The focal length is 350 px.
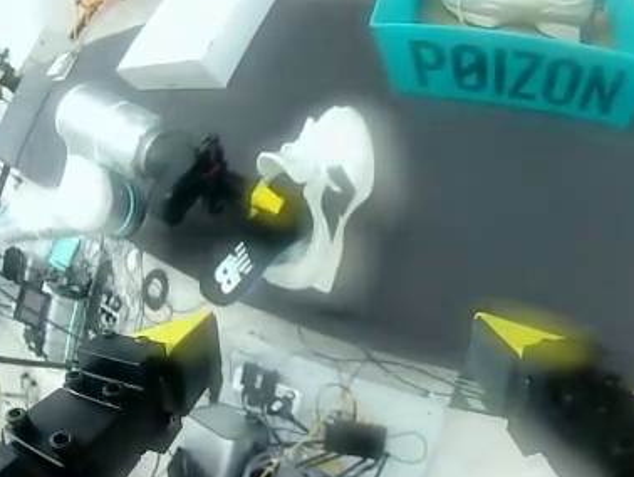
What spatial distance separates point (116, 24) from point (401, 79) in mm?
4098

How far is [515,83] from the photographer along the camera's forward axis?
402 millimetres

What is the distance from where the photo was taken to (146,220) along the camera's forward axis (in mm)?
705

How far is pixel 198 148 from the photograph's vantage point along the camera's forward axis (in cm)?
41.8

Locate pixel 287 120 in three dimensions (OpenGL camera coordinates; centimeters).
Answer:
(-5.6, 21.3, -61.6)

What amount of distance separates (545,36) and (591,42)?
87 mm

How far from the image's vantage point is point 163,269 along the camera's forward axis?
5.516 feet

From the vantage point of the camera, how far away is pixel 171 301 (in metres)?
1.61

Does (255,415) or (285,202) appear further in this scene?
(255,415)

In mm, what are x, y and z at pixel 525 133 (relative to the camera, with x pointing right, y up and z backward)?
(308, 148, -441)

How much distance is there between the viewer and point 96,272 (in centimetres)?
179.6

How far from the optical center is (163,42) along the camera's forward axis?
2.338 ft

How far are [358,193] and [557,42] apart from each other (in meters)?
0.34

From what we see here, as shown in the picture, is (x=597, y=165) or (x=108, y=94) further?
(x=108, y=94)

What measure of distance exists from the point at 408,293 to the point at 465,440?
873 millimetres

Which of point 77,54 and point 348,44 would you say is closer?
point 348,44

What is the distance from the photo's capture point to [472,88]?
1.492 ft

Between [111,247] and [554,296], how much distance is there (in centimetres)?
212.8

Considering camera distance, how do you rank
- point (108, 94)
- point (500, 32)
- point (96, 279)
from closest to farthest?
point (500, 32), point (108, 94), point (96, 279)

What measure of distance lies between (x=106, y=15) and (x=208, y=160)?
4.75 metres

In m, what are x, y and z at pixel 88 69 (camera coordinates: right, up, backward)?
(-0.986, 0.656, -1.135)

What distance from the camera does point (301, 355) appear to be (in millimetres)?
1195

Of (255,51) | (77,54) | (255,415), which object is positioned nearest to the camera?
(255,51)
